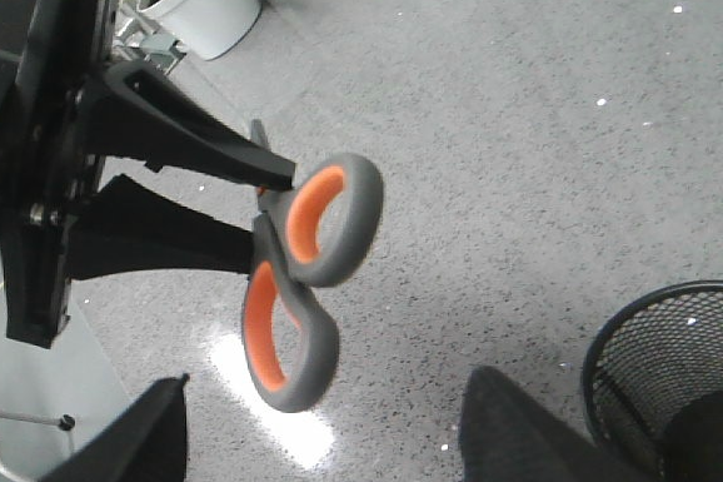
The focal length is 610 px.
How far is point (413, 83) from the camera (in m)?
0.627
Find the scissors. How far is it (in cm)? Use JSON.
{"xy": [290, 263], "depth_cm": 17.1}
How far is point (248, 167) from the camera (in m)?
0.201
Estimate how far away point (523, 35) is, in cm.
56.2
